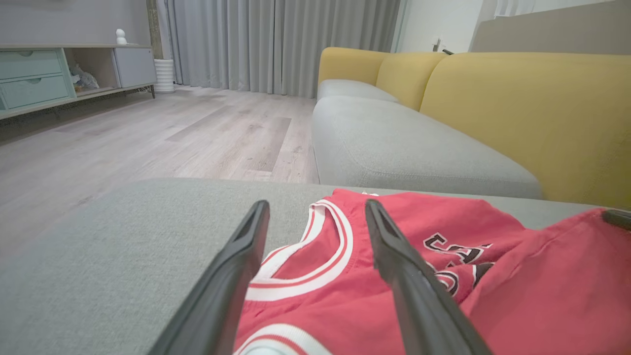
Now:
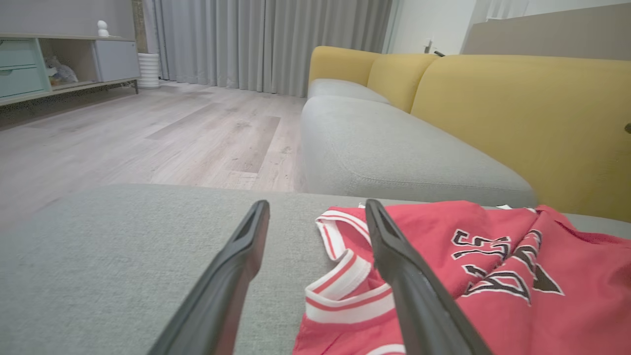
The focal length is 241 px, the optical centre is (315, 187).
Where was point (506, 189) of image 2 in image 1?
[511, 181]
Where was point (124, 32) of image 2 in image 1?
[141, 39]
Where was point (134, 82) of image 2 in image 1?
[150, 87]
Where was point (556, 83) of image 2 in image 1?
[560, 79]
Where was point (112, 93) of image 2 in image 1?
[130, 98]
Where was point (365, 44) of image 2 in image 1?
[373, 44]
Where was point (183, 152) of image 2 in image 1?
[201, 152]
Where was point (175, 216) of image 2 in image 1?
[214, 202]
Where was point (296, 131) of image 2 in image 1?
[306, 131]
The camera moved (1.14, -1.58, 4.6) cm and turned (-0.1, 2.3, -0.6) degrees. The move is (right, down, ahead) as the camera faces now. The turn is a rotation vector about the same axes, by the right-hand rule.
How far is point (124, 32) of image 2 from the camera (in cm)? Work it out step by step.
Same point in image 1: (141, 39)
Lens distortion: too large to triangulate
Depth ≈ 244.7 cm
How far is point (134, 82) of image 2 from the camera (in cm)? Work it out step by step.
Same point in image 1: (150, 87)
Lens distortion: small
With the camera's turn undone = (150, 87) rotated by (0.1, -2.3, 0.6) degrees = (136, 82)
Shift in x = 136 - 134 = 2 px, too small to triangulate
Depth ≈ 233.0 cm
